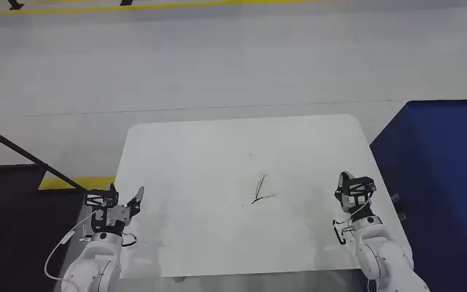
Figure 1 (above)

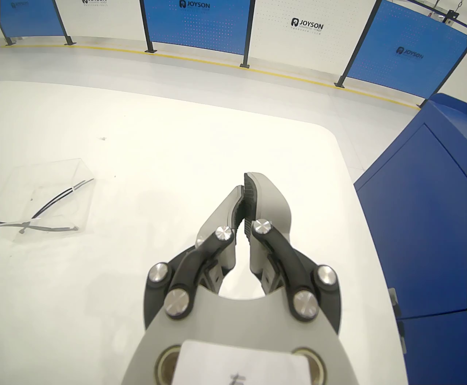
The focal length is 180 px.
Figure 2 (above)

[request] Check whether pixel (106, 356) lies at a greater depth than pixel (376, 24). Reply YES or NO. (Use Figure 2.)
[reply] NO
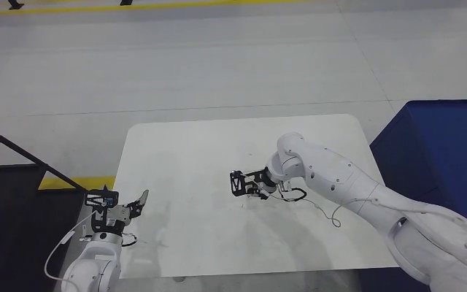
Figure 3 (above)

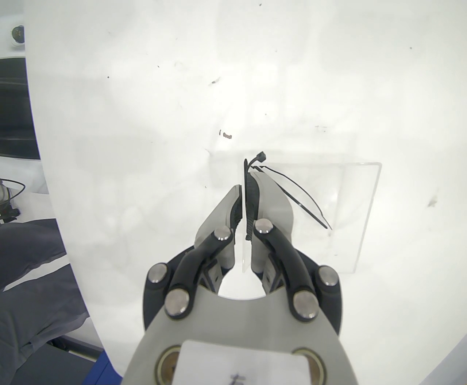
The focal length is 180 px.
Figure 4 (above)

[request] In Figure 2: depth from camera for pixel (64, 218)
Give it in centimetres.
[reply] approximately 20.9 cm
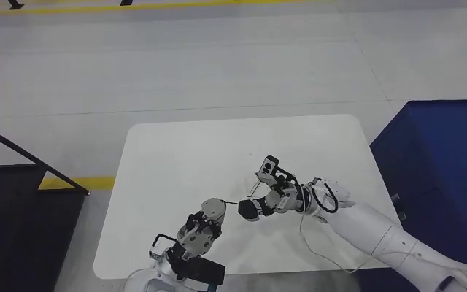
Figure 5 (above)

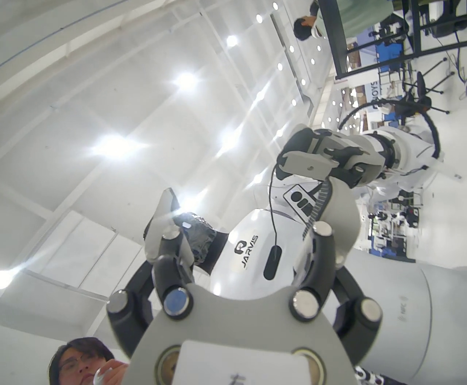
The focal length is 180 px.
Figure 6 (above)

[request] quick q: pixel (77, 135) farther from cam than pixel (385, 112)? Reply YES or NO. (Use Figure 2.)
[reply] NO
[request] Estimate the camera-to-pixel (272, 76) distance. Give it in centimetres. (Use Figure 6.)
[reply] approximately 504.9 cm
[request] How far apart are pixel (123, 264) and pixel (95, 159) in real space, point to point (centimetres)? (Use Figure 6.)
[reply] approximately 237.1 cm
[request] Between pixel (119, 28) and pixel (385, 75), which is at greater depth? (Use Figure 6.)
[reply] pixel (385, 75)
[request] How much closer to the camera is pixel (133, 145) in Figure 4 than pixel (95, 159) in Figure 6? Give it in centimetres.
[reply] 309.7 cm
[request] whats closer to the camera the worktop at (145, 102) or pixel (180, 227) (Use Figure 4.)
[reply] the worktop at (145, 102)
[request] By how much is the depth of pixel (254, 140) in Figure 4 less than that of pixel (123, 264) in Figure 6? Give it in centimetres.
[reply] 368.8 cm
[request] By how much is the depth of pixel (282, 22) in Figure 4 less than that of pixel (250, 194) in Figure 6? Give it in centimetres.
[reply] 488.7 cm
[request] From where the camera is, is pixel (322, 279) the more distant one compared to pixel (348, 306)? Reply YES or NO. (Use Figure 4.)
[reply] NO
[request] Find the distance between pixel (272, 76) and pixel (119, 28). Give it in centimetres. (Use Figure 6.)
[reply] approximately 387.5 cm
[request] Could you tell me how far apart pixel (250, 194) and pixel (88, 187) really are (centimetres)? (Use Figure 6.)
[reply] approximately 373.7 cm
